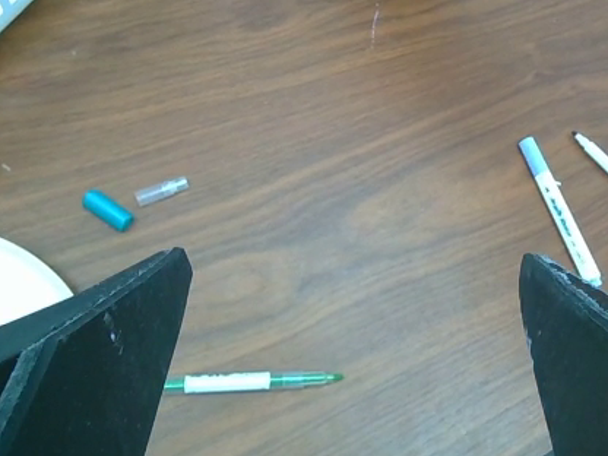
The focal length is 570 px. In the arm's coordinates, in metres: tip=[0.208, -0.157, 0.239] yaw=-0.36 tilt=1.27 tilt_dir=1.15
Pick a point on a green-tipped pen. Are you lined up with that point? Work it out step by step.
Green-tipped pen: at (250, 380)
Going straight down, the gripper lands at: (289, 359)
Offset right in the picture ≈ -0.023 m
Offset up in the picture ≈ -0.013 m
Picture right, in the arm's axes = (cos(yaw), sin(yaw)) = (cos(-0.36), sin(-0.36)) = (0.936, -0.352)
Picture up, in the arm's axes = (-sin(yaw), cos(yaw)) = (0.352, 0.936)
Move = offset right × picture right + offset up × picture up = -0.023 × (0.936, -0.352) + (-0.013) × (0.352, 0.936) = (-0.026, -0.004) m
Goal = tip + move = (0.208, -0.157) + (-0.026, -0.004) = (0.182, -0.161) m
Length of the move = √((-0.026)² + (-0.004)²) = 0.026 m
Lined up (within 0.02 m)? 0.026 ≥ 0.02, so no
